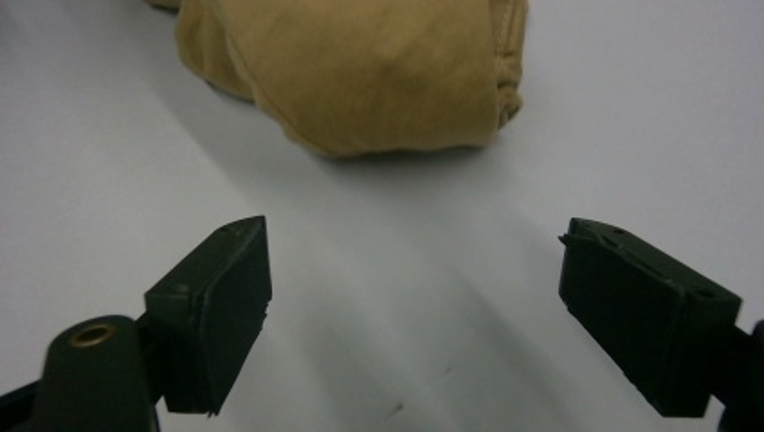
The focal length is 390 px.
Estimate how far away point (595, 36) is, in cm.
18.3
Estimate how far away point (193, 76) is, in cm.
16.9
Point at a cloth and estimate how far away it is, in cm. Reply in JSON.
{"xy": [382, 76], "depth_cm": 10.6}
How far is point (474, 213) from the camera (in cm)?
13.9
